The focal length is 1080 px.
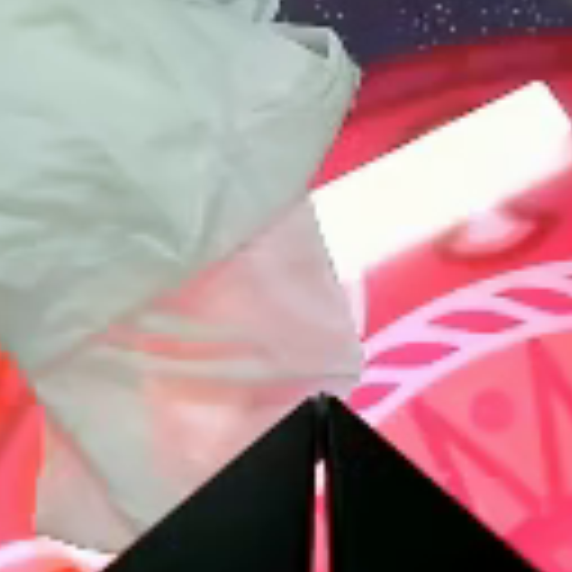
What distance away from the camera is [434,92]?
64.4 cm

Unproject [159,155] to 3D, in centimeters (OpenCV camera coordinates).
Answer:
(-6.7, -7.0, 58.0)

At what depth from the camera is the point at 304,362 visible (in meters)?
0.589

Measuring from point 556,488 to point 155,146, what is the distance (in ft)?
0.910

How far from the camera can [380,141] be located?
0.634 meters

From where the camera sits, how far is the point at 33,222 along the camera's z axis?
1.816 feet

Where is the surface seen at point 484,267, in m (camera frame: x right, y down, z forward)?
(0.111, -0.010, 0.605)

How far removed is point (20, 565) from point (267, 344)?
0.172m

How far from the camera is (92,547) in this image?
0.559 meters

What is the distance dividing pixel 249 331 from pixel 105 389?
84mm

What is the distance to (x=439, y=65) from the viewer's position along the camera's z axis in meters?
0.650

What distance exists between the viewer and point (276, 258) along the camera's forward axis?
0.611 meters

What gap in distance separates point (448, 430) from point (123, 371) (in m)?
0.177

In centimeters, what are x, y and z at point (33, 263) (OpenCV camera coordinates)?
(-13.0, -1.2, 55.9)

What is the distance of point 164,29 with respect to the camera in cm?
61.0

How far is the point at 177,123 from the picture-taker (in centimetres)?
59.2

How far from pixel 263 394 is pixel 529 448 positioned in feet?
0.470

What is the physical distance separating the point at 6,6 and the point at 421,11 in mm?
247
